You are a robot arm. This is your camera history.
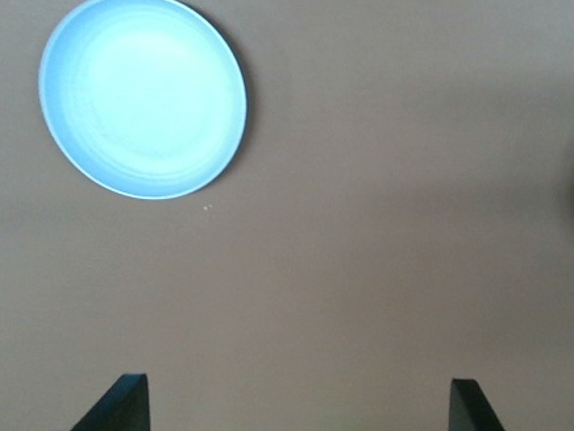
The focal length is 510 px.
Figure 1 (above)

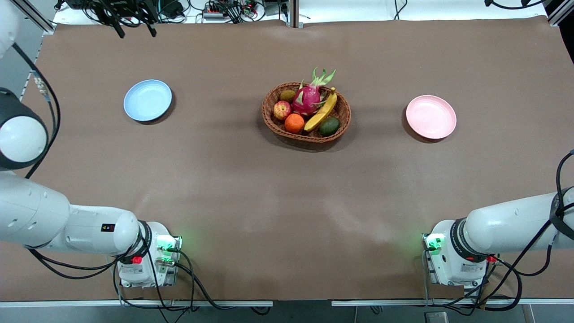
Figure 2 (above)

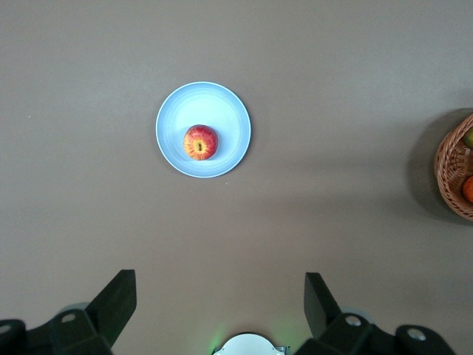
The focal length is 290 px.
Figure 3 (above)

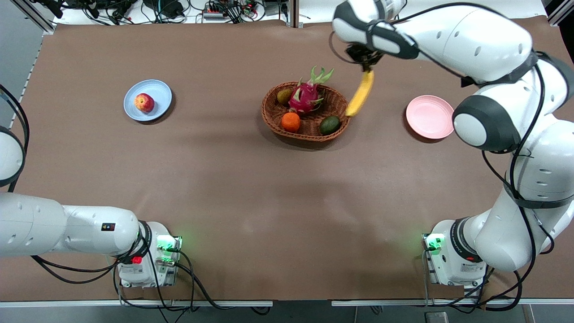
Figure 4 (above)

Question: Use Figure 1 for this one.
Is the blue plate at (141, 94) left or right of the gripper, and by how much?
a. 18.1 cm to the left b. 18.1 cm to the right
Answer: a

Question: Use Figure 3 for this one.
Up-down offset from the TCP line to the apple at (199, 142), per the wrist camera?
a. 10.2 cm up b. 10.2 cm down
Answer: a

